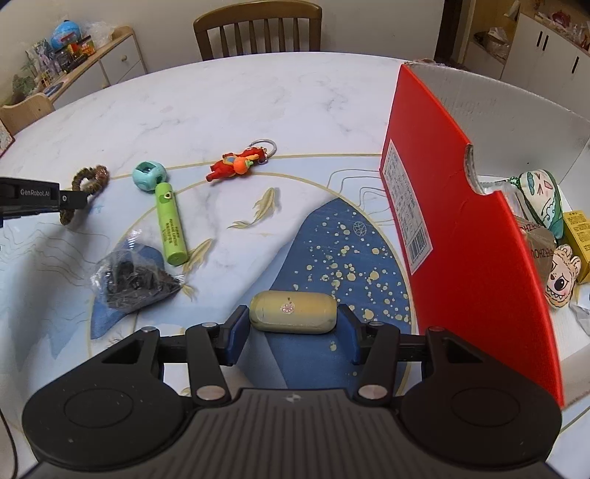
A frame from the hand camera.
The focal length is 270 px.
Compare the yellow oblong capsule case at x=293, y=311 with the red cardboard box at x=461, y=221: which one is closer to the camera? red cardboard box
Compare point x=127, y=211 with point x=300, y=256: which one is closer to the camera? point x=300, y=256
Compare point x=392, y=345 with point x=330, y=265: which one is closer to the camera? point x=392, y=345
Compare point x=226, y=266 with point x=425, y=122: which one is closer to the camera? point x=425, y=122
Tell me the distance from the viewpoint to point x=506, y=133. (in millimetres) 186
Could you tell me how far apart the yellow oblong capsule case at x=293, y=311 and the red cardboard box at x=461, y=221 really are in millimetres? 95
